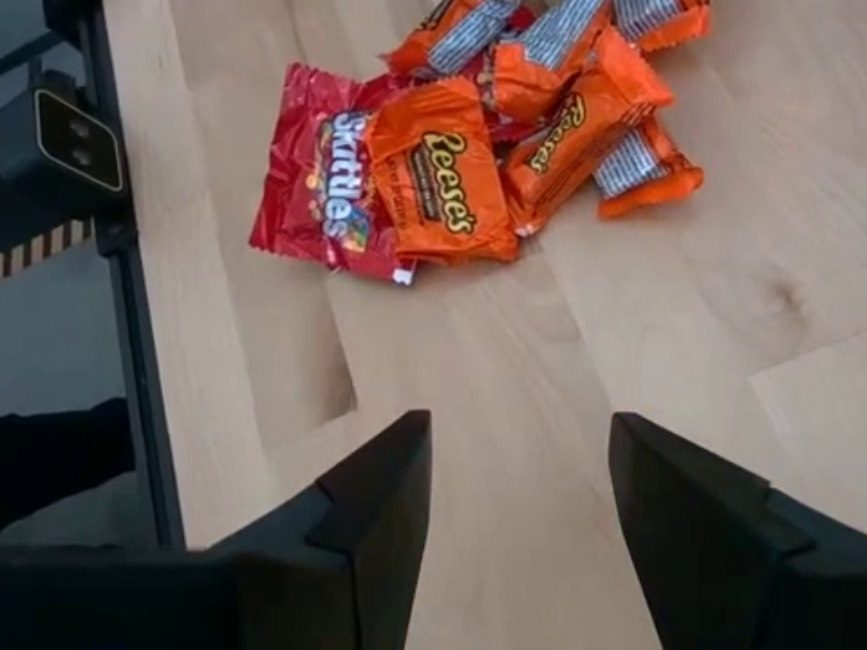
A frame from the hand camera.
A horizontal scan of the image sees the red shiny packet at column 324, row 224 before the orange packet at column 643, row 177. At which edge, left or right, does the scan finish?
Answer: Right
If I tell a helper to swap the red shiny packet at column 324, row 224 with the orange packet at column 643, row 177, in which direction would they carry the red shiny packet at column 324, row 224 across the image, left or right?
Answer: Right
